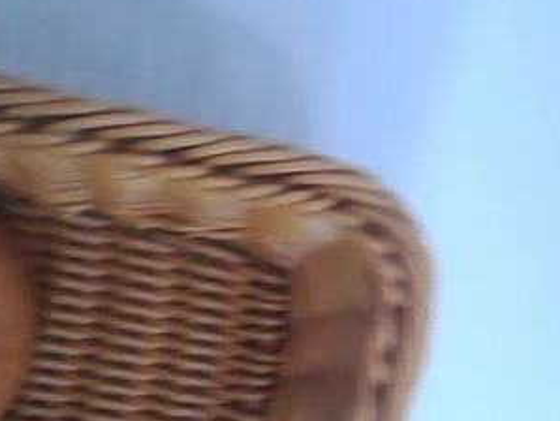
Tell me the distance from the viewpoint to the spot at [397, 66].
a. 7 cm b. 32 cm c. 15 cm
b
What distance separates the spot at [202, 164] from the camera?
a. 24 cm b. 35 cm
a
What's the depth to the spot at [89, 59]?
a. 32 cm b. 15 cm
a
Estimate the distance that separates the spot at [202, 164] and the spot at [429, 40].
a. 12 cm b. 6 cm c. 22 cm d. 4 cm
a
